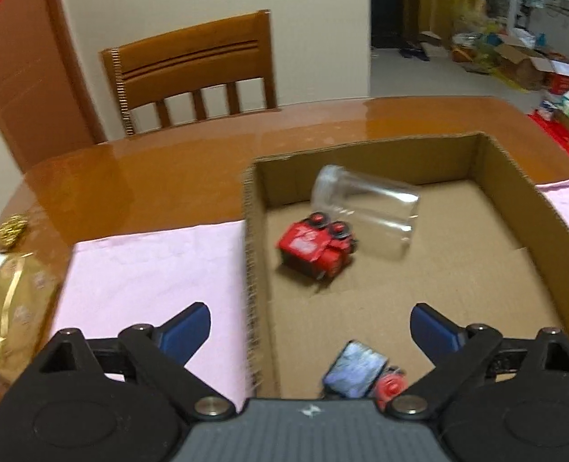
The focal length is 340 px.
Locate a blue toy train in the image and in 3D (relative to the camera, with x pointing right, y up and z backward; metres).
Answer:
(357, 371), at (0.043, -0.085, -0.187)

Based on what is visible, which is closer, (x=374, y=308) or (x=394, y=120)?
(x=374, y=308)

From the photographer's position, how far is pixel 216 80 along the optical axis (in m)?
0.68

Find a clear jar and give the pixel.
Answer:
[366, 211]

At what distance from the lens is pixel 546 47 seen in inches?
110.39

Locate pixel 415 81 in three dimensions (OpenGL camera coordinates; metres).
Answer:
(1.024, 1.191, -2.335)

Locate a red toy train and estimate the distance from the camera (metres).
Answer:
(315, 249), 0.255 metres

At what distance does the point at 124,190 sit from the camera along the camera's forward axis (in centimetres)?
41.2

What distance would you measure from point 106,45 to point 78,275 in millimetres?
1857

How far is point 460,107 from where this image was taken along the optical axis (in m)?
0.49

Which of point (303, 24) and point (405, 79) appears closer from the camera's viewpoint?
point (303, 24)

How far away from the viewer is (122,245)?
340 mm

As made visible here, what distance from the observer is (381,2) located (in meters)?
2.90

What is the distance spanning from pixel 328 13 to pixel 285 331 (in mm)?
1879

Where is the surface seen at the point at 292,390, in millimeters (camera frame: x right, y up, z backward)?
(4, -109, -211)

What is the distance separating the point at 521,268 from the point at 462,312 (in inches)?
3.14

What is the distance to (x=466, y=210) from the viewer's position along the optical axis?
0.30m

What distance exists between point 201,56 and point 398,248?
0.60 meters

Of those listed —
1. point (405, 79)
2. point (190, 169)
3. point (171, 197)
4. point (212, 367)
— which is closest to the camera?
point (212, 367)

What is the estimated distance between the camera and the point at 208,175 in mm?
410
